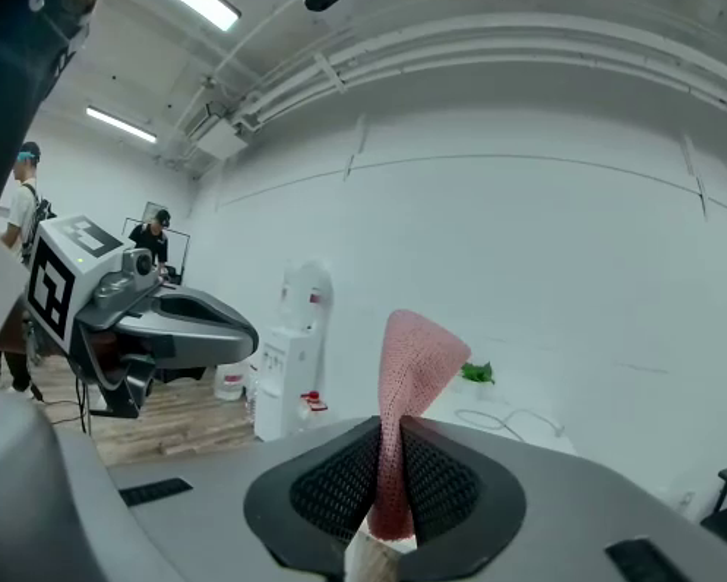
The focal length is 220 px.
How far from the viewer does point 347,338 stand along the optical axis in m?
1.516

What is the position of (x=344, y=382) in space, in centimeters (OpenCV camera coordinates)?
(-14.3, 62.9, 146.8)

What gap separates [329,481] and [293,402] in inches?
63.21

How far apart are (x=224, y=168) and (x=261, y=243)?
98.22 inches

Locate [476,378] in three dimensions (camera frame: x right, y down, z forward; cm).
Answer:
(55.2, 43.3, 95.7)

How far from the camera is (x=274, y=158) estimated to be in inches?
100.34

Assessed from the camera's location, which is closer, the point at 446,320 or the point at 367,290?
the point at 446,320

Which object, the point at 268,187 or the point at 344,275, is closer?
the point at 344,275

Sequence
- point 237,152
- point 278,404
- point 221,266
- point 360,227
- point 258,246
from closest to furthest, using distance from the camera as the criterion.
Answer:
point 278,404
point 360,227
point 258,246
point 221,266
point 237,152

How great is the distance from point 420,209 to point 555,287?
37.18 inches

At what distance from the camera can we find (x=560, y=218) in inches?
36.69

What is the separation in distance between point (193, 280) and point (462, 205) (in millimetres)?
3943

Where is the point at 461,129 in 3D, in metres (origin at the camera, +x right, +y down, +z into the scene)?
(0.674, -1.214, 1.349)

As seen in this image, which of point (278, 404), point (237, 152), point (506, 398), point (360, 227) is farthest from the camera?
point (237, 152)

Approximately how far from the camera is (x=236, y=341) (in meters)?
0.260

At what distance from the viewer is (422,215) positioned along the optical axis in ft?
4.528

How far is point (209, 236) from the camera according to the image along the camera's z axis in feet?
10.356

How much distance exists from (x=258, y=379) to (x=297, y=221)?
54.28 inches

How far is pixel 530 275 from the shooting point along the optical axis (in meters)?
0.985

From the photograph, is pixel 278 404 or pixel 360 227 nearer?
pixel 278 404

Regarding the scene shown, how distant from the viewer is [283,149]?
8.162ft

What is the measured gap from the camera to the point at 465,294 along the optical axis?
115.3 cm

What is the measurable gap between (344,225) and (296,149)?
4.651 feet
